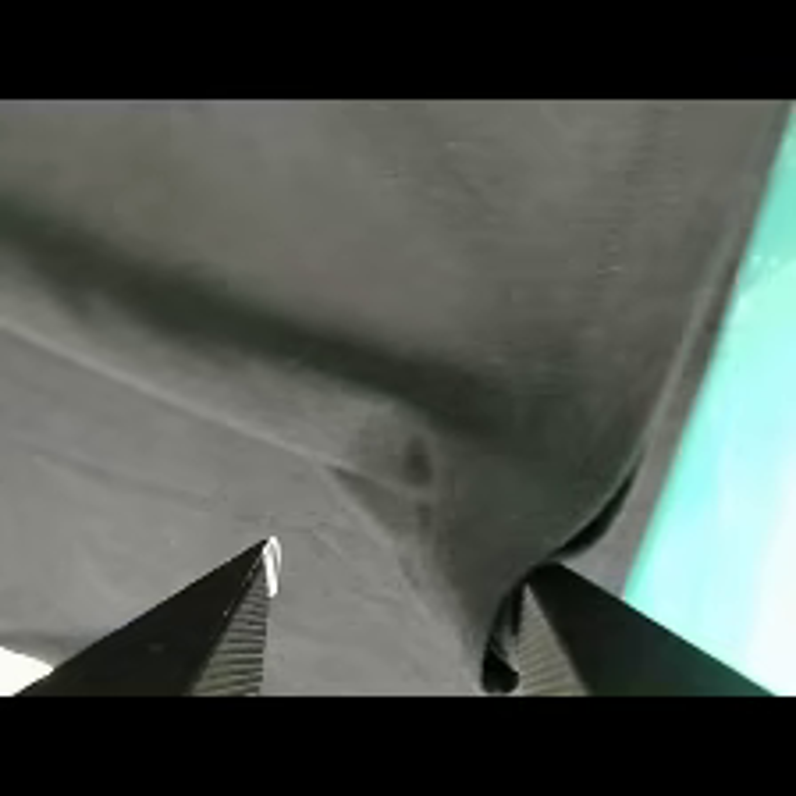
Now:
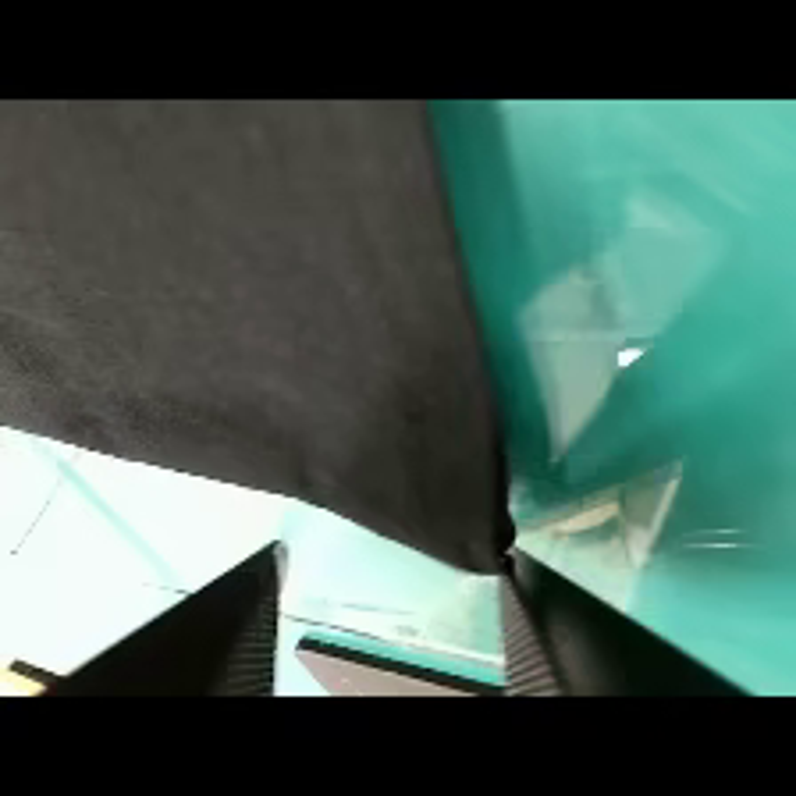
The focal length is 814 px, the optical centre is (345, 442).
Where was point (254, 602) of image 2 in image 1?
on the gripper
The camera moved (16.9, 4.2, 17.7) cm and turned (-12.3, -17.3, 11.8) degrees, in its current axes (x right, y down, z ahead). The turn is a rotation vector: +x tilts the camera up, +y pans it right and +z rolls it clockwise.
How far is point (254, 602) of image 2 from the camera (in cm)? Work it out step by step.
Match in image 1: it moves with the camera, so can't triangulate
Depth by eye ≈ 13.5 cm
